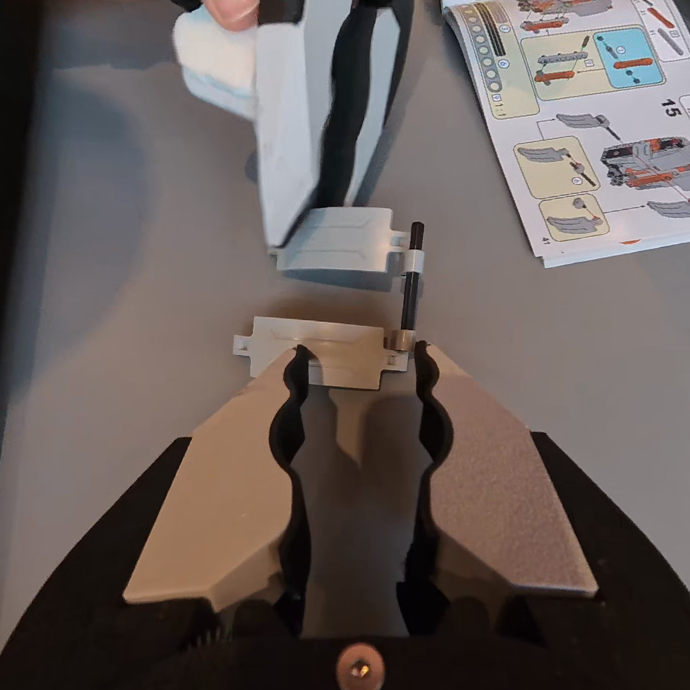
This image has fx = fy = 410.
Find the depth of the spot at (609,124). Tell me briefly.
216 millimeters from the camera.
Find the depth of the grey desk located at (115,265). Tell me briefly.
203 millimeters from the camera.
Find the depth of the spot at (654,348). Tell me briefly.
162 millimeters from the camera.
